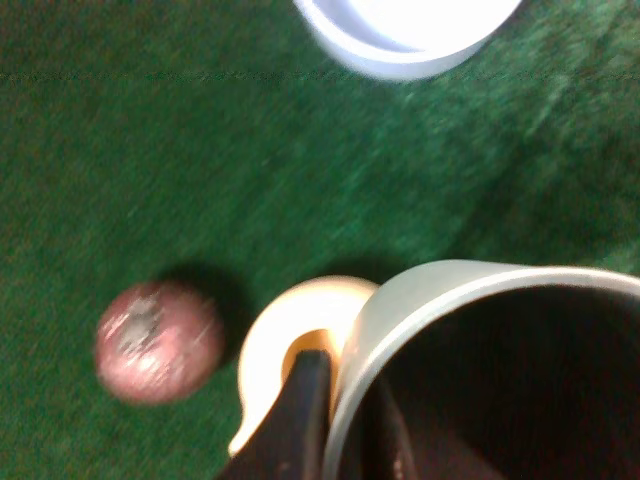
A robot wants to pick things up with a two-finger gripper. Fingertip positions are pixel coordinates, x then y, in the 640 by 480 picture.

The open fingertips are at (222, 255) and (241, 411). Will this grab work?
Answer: No

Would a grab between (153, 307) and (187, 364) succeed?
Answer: No

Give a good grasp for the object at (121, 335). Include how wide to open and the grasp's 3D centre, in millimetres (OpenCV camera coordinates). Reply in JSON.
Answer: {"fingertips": [[131, 265], [209, 407]], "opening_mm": 80, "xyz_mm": [-70, 54, 302]}

